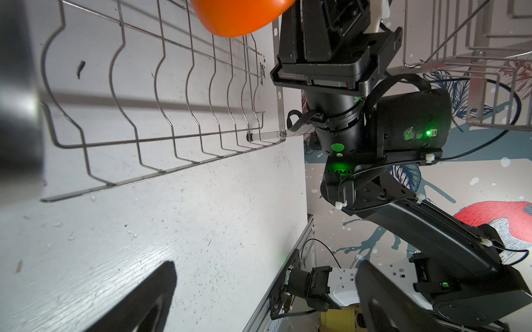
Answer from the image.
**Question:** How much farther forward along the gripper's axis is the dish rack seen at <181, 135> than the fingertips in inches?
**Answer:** Roughly 6.8 inches.

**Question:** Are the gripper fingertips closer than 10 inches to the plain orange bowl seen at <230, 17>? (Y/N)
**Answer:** Y.

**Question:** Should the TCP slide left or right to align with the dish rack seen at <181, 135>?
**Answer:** Left.

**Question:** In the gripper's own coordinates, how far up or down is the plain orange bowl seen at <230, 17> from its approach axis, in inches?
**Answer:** Up 4.5 inches.

